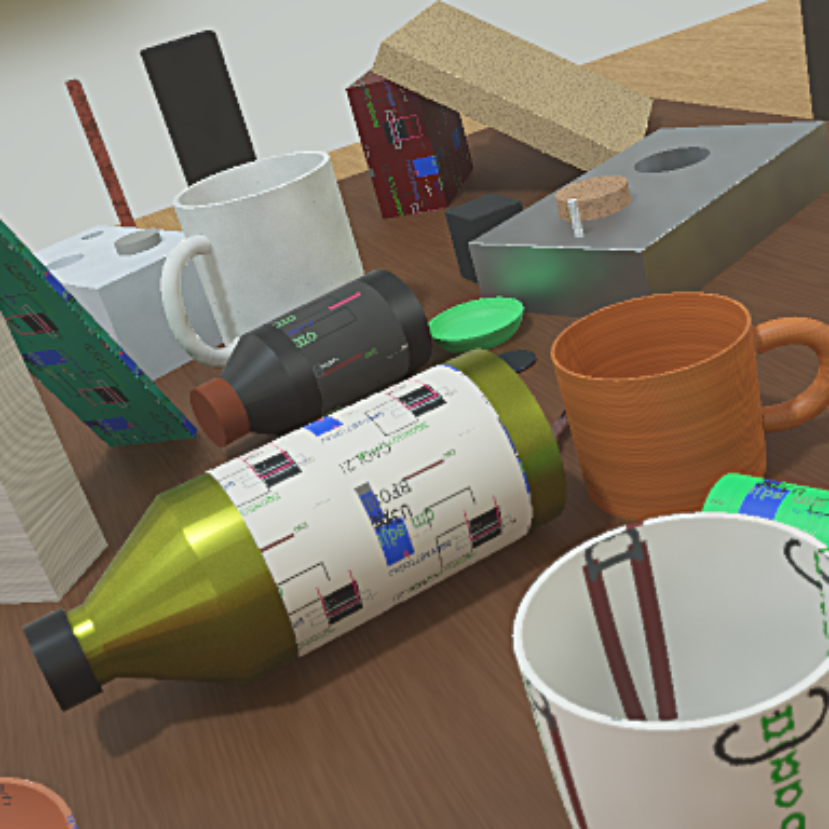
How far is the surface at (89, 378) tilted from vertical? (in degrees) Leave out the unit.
27
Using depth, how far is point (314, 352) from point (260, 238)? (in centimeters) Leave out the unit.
9
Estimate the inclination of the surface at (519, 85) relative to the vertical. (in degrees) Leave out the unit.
54
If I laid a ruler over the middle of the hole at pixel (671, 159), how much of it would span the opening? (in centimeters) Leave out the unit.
4
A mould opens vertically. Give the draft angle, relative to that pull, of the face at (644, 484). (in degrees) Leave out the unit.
2
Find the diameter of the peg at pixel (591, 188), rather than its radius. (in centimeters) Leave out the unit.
4
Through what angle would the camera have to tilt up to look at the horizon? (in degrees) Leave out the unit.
25
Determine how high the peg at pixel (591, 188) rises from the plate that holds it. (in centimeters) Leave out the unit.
1
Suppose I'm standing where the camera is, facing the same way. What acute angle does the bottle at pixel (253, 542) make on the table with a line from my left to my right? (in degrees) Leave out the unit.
28
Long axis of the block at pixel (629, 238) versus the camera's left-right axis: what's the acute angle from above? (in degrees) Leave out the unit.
46
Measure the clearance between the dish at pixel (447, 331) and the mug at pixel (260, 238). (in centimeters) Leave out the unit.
4
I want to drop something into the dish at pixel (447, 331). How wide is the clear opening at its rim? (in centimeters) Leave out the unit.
5
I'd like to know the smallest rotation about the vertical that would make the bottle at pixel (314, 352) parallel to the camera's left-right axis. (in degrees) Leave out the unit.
37
